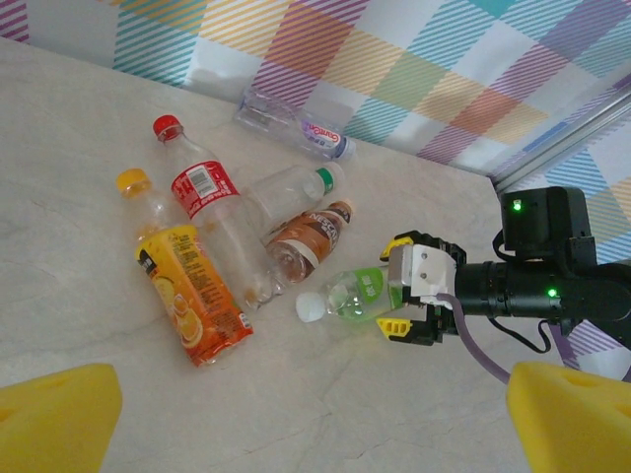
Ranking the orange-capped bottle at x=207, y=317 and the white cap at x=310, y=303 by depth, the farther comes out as the white cap.
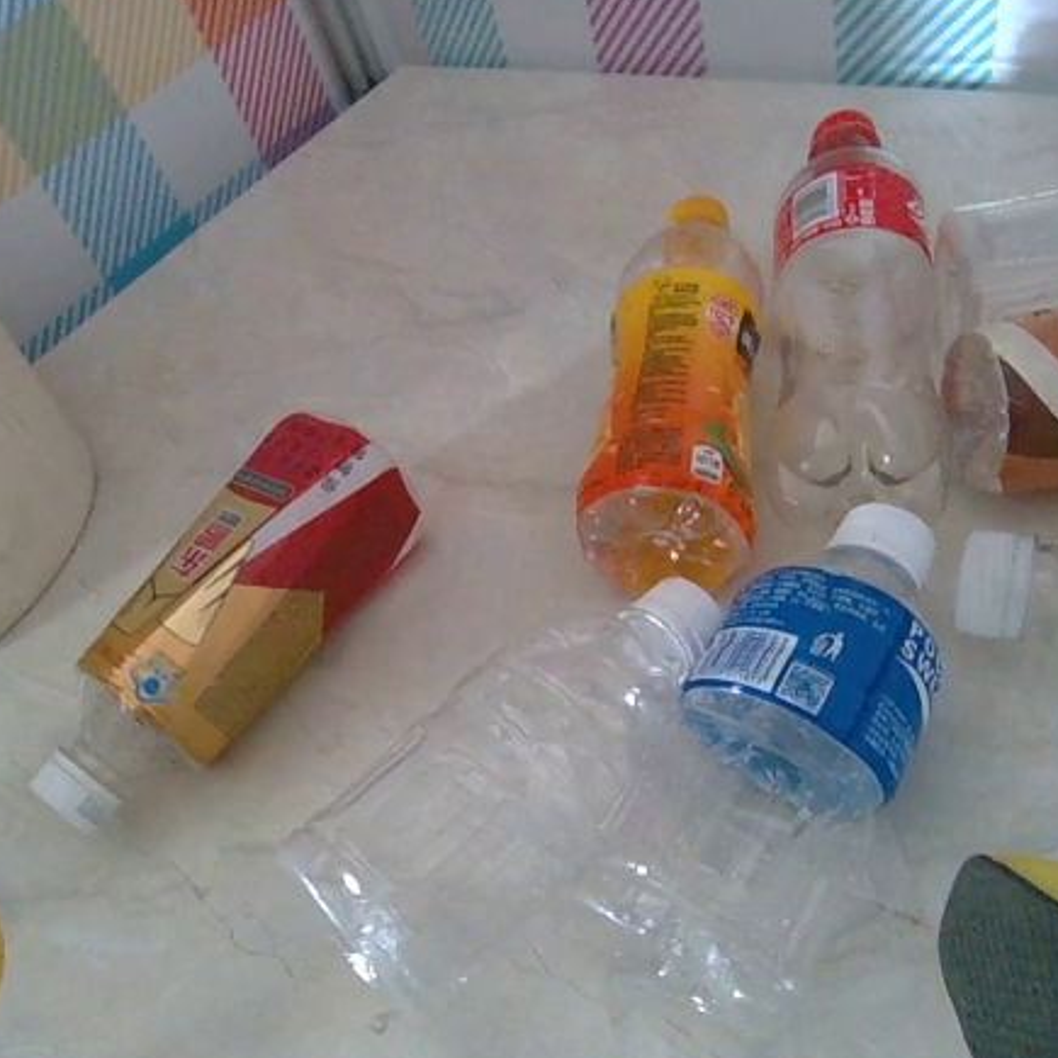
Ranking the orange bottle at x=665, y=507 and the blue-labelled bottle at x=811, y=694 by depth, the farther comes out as the orange bottle.
